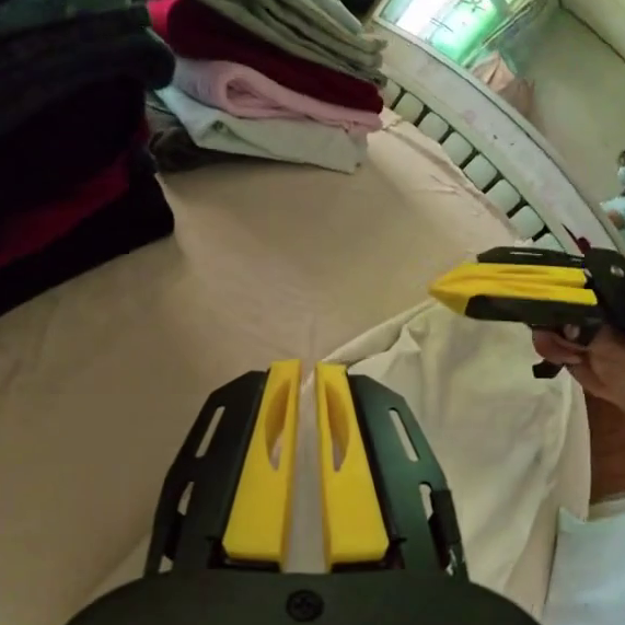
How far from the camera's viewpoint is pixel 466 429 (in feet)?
0.93

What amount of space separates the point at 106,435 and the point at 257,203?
0.848ft

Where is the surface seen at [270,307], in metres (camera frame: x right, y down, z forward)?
(-0.034, -0.005, 0.254)

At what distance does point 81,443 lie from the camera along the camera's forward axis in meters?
0.14

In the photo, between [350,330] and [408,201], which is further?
[408,201]

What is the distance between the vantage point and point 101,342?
18.1cm

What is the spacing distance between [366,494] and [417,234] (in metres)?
0.42

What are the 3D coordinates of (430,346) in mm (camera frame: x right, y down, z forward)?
(124, 33, 308)

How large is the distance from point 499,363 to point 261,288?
318 mm

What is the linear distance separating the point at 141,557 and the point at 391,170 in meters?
0.61

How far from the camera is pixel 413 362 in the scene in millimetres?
285

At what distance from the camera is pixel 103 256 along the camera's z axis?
0.666 feet

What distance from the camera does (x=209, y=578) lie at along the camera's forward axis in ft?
0.13

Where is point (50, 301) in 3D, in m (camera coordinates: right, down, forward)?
(-0.189, -0.016, 0.177)

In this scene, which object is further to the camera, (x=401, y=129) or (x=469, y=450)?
(x=401, y=129)

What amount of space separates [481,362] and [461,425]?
9.8cm

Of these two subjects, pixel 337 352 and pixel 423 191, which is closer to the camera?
pixel 337 352

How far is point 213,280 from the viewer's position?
0.802 feet

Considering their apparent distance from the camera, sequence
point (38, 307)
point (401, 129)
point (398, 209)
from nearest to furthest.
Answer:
point (38, 307), point (398, 209), point (401, 129)

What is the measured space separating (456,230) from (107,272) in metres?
0.53

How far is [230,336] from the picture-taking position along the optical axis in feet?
0.74

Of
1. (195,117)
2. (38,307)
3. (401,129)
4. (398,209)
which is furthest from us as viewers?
(401,129)

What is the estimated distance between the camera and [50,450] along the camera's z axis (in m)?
0.13
